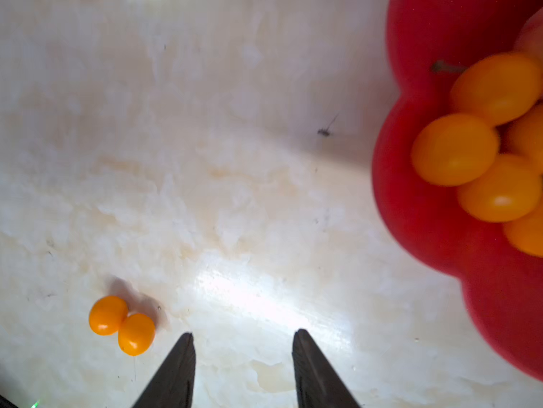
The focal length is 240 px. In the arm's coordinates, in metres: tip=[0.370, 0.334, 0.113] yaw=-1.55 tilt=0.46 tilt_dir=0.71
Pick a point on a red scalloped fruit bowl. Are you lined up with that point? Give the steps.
Red scalloped fruit bowl: pixel (530, 298)
Where the gripper would land: (281, 259)
Gap right in the image ≈ 0.132 m
Gap up in the image ≈ 0.003 m
Image right, in the arm's axes = (cos(yaw), sin(yaw)) = (cos(-1.55), sin(-1.55)) = (0.021, -1.000)
Image up, in the arm's axes = (-sin(yaw), cos(yaw)) = (1.000, 0.021)
Move = gap right × image right + gap up × image up = 0.132 × (0.021, -1.000) + 0.003 × (1.000, 0.021) = (0.006, -0.132) m
Goal = tip + move = (0.370, 0.334) + (0.006, -0.132) = (0.376, 0.202) m
Length of the move = √(0.006² + (-0.132)²) = 0.132 m
Lined up (within 0.02 m)? 0.132 ≥ 0.02, so no
